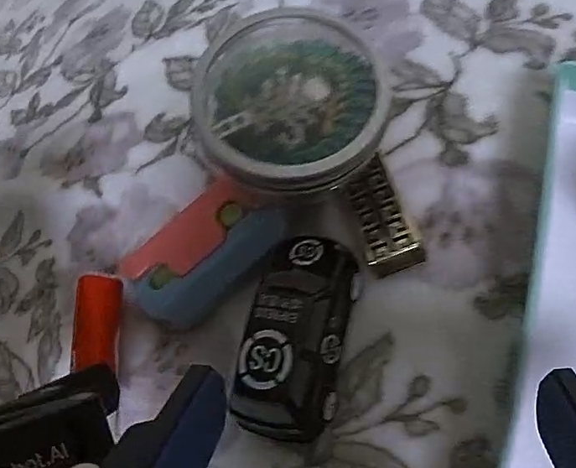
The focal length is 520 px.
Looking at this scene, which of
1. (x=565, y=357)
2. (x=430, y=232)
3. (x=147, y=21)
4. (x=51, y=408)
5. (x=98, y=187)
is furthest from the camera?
(x=147, y=21)

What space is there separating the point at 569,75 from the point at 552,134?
0.036 metres

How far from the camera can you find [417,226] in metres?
0.191

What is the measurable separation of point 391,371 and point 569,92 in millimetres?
128

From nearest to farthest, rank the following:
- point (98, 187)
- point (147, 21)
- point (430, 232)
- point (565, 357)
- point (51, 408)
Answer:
point (51, 408) → point (565, 357) → point (430, 232) → point (98, 187) → point (147, 21)

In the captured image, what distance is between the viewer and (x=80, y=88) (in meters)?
0.319

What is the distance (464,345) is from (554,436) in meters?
0.073

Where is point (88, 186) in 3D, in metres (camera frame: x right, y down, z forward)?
(-0.104, -0.024, 0.254)

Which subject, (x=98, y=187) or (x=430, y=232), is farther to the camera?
(x=98, y=187)

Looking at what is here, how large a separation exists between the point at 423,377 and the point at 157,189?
0.483 ft

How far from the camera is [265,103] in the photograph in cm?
17.7

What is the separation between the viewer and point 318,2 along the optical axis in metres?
0.268

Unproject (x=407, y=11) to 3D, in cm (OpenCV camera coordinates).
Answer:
(5.9, -11.7, 24.7)

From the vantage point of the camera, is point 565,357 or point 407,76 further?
point 407,76

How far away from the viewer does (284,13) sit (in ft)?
0.590

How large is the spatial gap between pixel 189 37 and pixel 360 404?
234 mm

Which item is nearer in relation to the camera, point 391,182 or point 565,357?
point 565,357

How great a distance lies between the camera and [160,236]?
20.5 cm

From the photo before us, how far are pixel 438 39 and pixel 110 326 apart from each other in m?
0.199

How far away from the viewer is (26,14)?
43.6cm

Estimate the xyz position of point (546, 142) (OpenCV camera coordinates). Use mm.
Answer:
(103, -38, 188)

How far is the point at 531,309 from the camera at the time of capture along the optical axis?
130 mm

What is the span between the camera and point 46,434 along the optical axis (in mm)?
113
